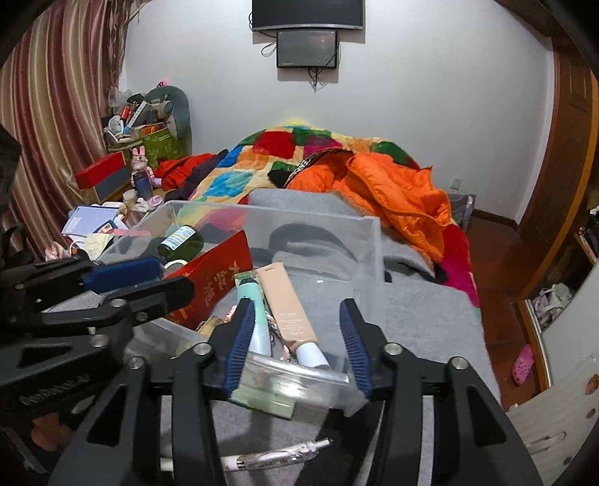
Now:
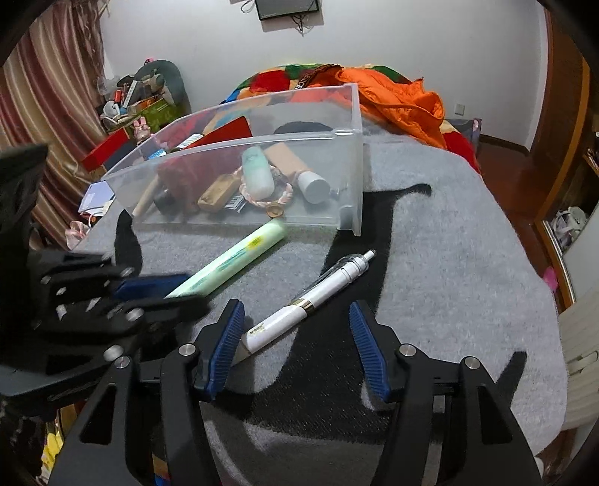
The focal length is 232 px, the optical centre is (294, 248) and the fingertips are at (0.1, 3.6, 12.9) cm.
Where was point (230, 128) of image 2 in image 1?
[227, 247]
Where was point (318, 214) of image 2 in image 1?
[313, 389]
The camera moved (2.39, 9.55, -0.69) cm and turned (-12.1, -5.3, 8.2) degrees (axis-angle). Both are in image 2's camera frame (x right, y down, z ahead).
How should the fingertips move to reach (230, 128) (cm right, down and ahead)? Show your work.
In image 1: (227, 247)
Lens distortion: too large to triangulate
Depth by eye ≈ 23.0 cm
Right of the camera ≈ -7.3 cm
Down from the camera ≈ -13.6 cm
From the fingertips = (right, down, depth) - fingertips = (-7.3, -13.6, 23.0) - (0.1, 3.6, 12.9) = (-7.4, -17.2, 10.1) cm
If I closed now, would that point be between the fingertips? no
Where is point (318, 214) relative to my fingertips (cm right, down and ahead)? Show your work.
In image 1: (313, 389)
Lens distortion: too large to triangulate
Depth by eye ≈ 15.3 cm
Right of the camera = (x - centre x) * depth / focal length = (318 - 294) * 15.3 / 232 = 1.6 cm
Down from the camera = (y - centre y) * depth / focal length = (214 - 248) * 15.3 / 232 = -2.2 cm
From the fingertips = (right, down, depth) - fingertips = (1.6, -2.2, 15.3) - (0.1, 3.6, 12.9) = (1.5, -5.8, 2.4) cm
If I closed now, would that point be between the fingertips? no
